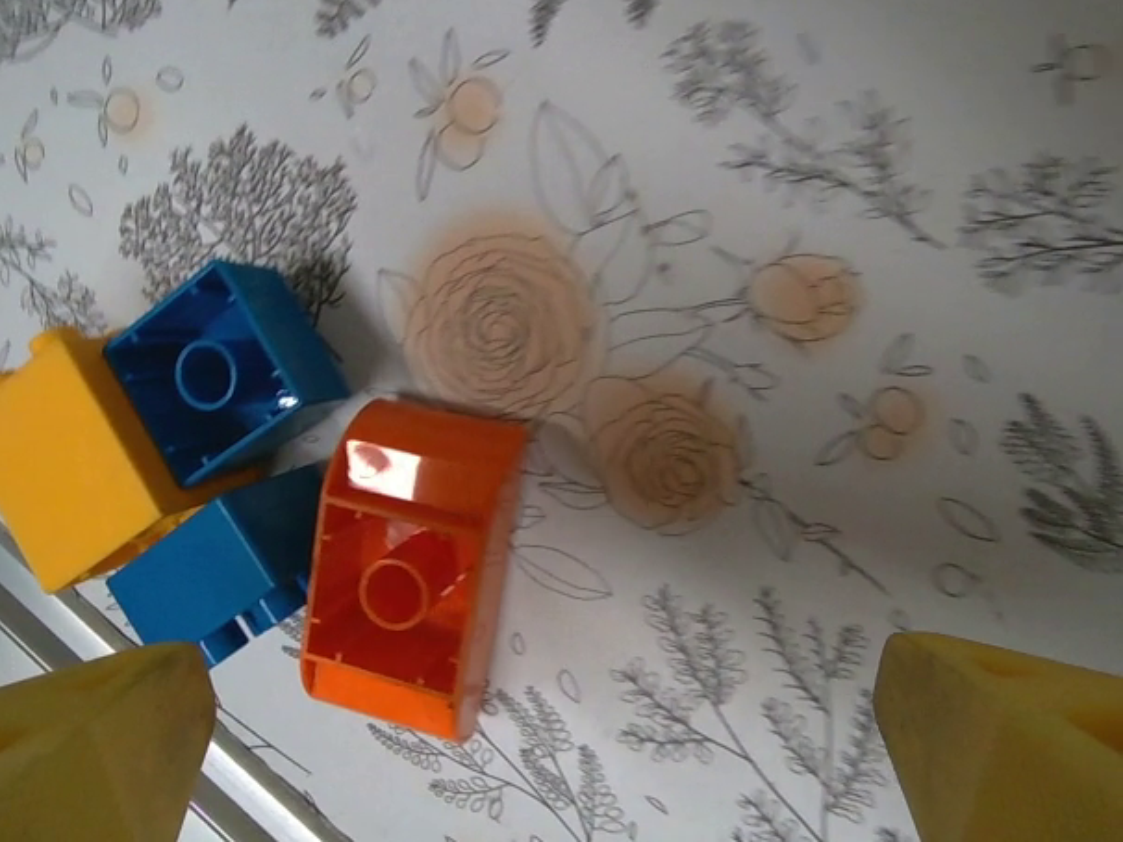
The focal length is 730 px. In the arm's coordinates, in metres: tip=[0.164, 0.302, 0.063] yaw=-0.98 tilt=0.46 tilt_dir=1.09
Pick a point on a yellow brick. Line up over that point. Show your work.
Yellow brick: pixel (56, 457)
Where the gripper would land: (600, 565)
Offset right in the picture ~ -0.096 m
Offset up in the picture ~ 0.025 m
Picture right, in the arm's axes = (cos(yaw), sin(yaw)) = (cos(-0.98), sin(-0.98)) = (0.557, -0.830)
Picture up, in the arm's axes = (-sin(yaw), cos(yaw)) = (0.830, 0.557)
Move = offset right * picture right + offset up * picture up = -0.096 * (0.557, -0.830) + 0.025 * (0.830, 0.557) = (-0.033, 0.094) m
New position = tip + move = (0.164, 0.302) + (-0.033, 0.094) = (0.131, 0.396) m
Length of the move = sqrt((-0.033)**2 + 0.094**2) = 0.100 m
Lined up already (within 0.02 m)? 0.100 >= 0.02, so no
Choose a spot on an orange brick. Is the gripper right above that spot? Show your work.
Orange brick: pixel (399, 562)
Where the gripper would land: (600, 565)
Offset right in the picture ~ -0.034 m
Offset up in the picture ~ 0.006 m
Picture right, in the arm's axes = (cos(yaw), sin(yaw)) = (cos(-0.98), sin(-0.98)) = (0.557, -0.830)
Picture up, in the arm's axes = (-sin(yaw), cos(yaw)) = (0.830, 0.557)
Move = offset right * picture right + offset up * picture up = -0.034 * (0.557, -0.830) + 0.006 * (0.830, 0.557) = (-0.014, 0.032) m
New position = tip + move = (0.164, 0.302) + (-0.014, 0.032) = (0.150, 0.334) m
Length of the move = sqrt((-0.014)**2 + 0.032**2) = 0.035 m
Lined up (within 0.02 m)? 0.035 >= 0.02, so no
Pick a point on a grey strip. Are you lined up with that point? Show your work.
Grey strip: pixel (13, 592)
Where the gripper would land: (600, 565)
Offset right in the picture ~ -0.146 m
Offset up in the picture ~ -0.013 m
Picture right, in the arm's axes = (cos(yaw), sin(yaw)) = (cos(-0.98), sin(-0.98)) = (0.557, -0.830)
Picture up, in the arm's axes = (-sin(yaw), cos(yaw)) = (0.830, 0.557)
Move = offset right * picture right + offset up * picture up = -0.146 * (0.557, -0.830) + (-0.013) * (0.830, 0.557) = (-0.092, 0.114) m
New position = tip + move = (0.164, 0.302) + (-0.092, 0.114) = (0.072, 0.416) m
Length of the move = sqrt((-0.092)**2 + 0.114**2) = 0.146 m
Lined up (within 0.02 m)? 0.146 >= 0.02, so no
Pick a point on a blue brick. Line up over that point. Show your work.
Blue brick: pixel (230, 384)
Where the gripper would land: (600, 565)
Offset right in the picture ~ -0.071 m
Offset up in the picture ~ 0.038 m
Picture right, in the arm's axes = (cos(yaw), sin(yaw)) = (cos(-0.98), sin(-0.98)) = (0.557, -0.830)
Picture up, in the arm's axes = (-sin(yaw), cos(yaw)) = (0.830, 0.557)
Move = offset right * picture right + offset up * picture up = -0.071 * (0.557, -0.830) + 0.038 * (0.830, 0.557) = (-0.008, 0.080) m
New position = tip + move = (0.164, 0.302) + (-0.008, 0.080) = (0.156, 0.382) m
Length of the move = sqrt((-0.008)**2 + 0.080**2) = 0.080 m
Lined up already (within 0.02 m)? 0.080 >= 0.02, so no
